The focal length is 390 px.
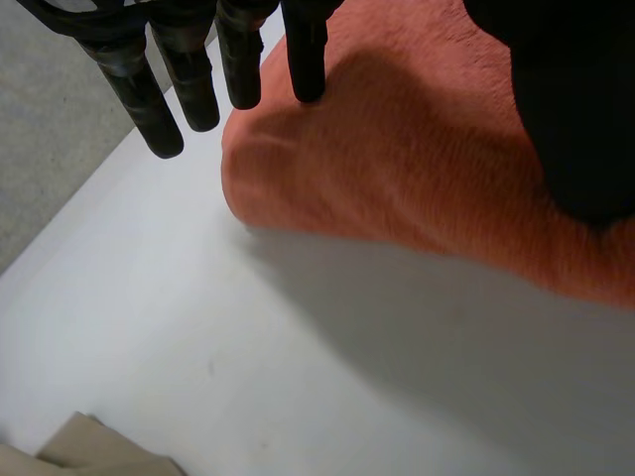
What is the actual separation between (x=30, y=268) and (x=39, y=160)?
16.2 centimetres

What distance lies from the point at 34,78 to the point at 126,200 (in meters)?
0.297

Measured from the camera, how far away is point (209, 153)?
1.138 feet

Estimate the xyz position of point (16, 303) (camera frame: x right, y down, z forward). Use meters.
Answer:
(-0.314, 0.065, 0.401)

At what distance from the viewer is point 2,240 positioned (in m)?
0.543

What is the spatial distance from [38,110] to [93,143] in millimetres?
75

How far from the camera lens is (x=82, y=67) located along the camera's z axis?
21.13 inches

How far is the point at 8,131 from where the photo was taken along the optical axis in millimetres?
512

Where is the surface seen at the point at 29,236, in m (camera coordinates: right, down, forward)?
(-0.419, -0.007, 0.559)

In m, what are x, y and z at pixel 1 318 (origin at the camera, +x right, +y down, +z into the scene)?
(-0.319, 0.078, 0.389)

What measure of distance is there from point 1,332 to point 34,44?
37.6cm

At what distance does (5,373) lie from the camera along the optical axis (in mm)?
301

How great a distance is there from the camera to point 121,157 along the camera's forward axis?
0.532m

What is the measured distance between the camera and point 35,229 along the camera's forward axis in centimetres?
56.0

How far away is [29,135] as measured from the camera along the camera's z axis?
0.525 metres

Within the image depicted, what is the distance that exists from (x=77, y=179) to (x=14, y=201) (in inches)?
3.30

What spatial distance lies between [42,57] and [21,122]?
0.298 feet

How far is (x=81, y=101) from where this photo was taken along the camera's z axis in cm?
54.7
